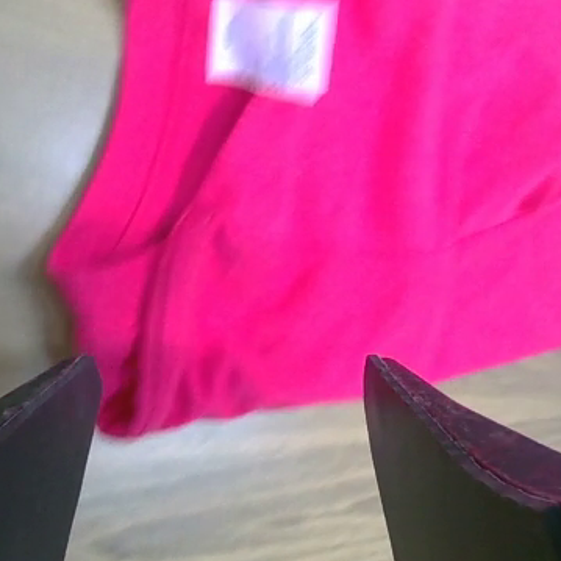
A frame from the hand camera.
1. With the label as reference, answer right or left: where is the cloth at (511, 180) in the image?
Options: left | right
right
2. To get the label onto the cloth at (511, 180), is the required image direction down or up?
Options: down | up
down
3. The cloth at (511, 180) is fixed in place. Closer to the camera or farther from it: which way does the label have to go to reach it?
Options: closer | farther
farther
